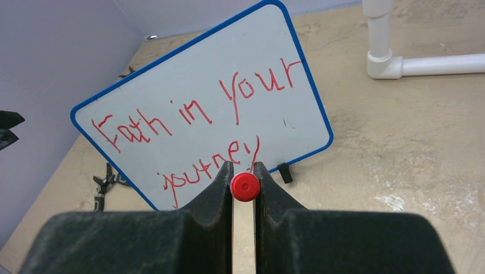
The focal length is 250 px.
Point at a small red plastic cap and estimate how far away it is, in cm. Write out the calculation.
Location: (245, 182)
Edges: (230, 186), (259, 186)
Apparent span = 259 - 230 = 29 px
Real span ≈ 1.0 cm
Depth = focal length × real span / apparent span = 250 × 1.0 / 29 = 8.6 cm
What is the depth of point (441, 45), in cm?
39.1
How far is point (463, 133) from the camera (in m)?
0.314
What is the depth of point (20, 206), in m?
0.591
